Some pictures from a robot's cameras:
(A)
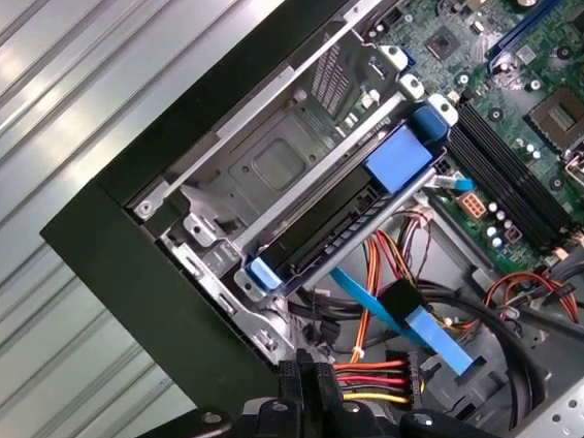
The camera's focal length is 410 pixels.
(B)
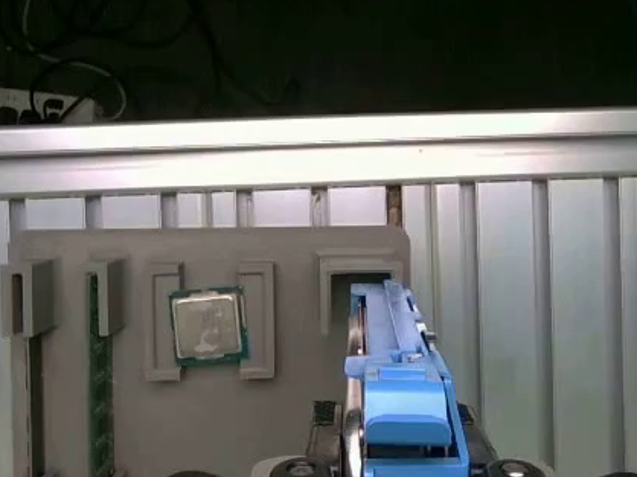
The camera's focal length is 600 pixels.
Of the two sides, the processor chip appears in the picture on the left.
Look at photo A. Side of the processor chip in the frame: right.
